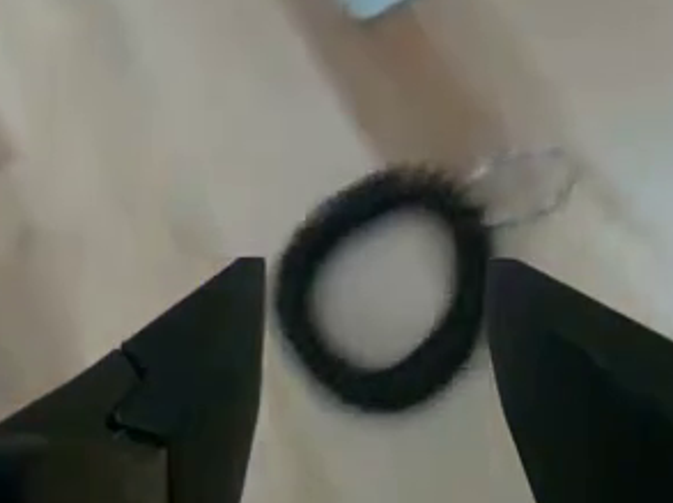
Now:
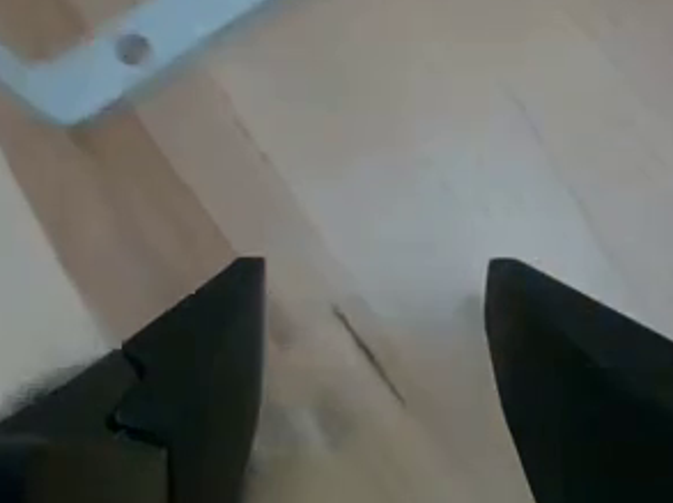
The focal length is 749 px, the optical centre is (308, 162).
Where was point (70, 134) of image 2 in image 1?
[361, 28]
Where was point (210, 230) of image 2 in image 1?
[476, 103]
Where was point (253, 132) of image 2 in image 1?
[515, 26]
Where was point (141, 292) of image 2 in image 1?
[419, 149]
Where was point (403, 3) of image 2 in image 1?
out of view
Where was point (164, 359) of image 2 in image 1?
on the gripper
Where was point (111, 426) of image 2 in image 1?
on the gripper
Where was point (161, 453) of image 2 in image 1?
on the gripper
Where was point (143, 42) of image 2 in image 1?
out of view
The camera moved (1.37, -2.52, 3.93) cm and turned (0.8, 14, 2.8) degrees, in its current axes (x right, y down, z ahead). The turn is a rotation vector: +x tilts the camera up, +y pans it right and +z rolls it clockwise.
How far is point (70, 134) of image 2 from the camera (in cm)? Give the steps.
Match in image 1: (361, 28)
Lens distortion: small
Corrected for the turn = (361, 28) rotated by (-0.8, -14, -2.8) degrees = (170, 39)
Disparity in x = 170 - 70 = 100 px
Pixels from centre = 170 - 308 = -138 px
Depth = (focal length * move right - pixels from centre * move ahead) / disparity = (749 * 1.37 - (-138) * 3.93) / 100 = (1026.13 - (-542.34)) / 100 = 1568.47 / 100 = 15.7 cm
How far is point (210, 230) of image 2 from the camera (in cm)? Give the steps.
Match in image 1: (476, 103)
Lens distortion: small
Corrected for the turn = (476, 103) rotated by (-0.8, -14, -2.8) degrees = (288, 111)
Disparity in y = 111 - 230 = -119 px
Pixels from centre = 111 - 162 = -51 px
Depth = (focal length * move down - pixels from centre * move ahead) / disparity = (749 * (-2.52) - (-51) * 3.93) / (-119) = (-1887.48 - (-200.43)) / (-119) = -1687.05 / (-119) = 14.2 cm
